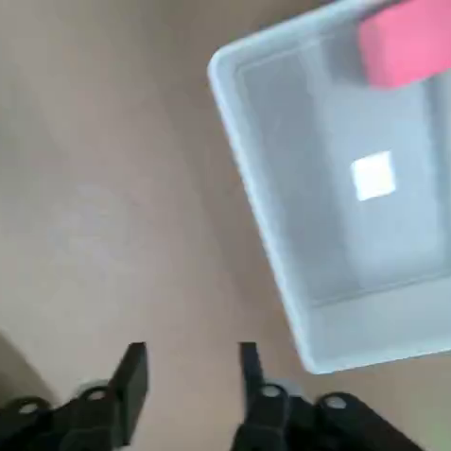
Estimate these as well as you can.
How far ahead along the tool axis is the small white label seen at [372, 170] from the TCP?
25cm.

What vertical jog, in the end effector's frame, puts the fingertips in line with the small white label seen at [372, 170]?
Up 9cm.

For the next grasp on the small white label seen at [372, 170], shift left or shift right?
Right.

